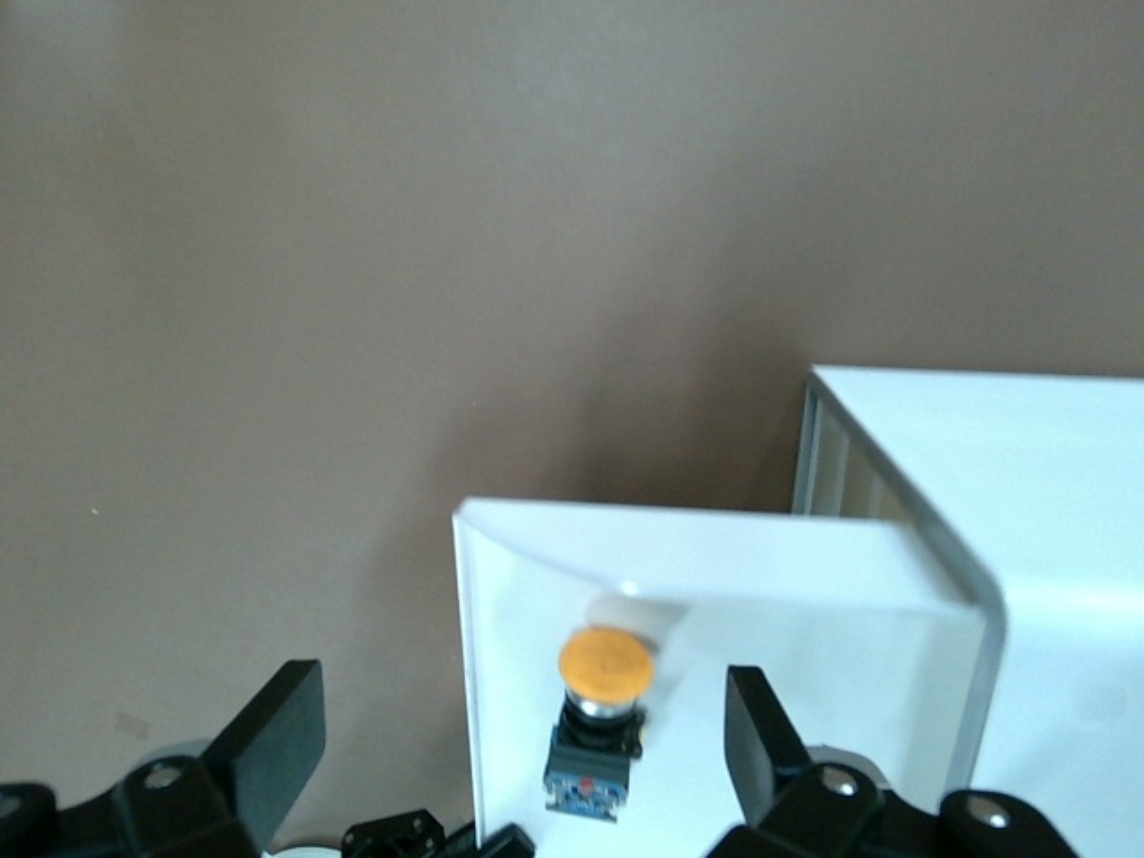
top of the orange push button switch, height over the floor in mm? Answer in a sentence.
It reaches 245 mm.
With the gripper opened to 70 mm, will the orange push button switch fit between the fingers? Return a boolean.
true
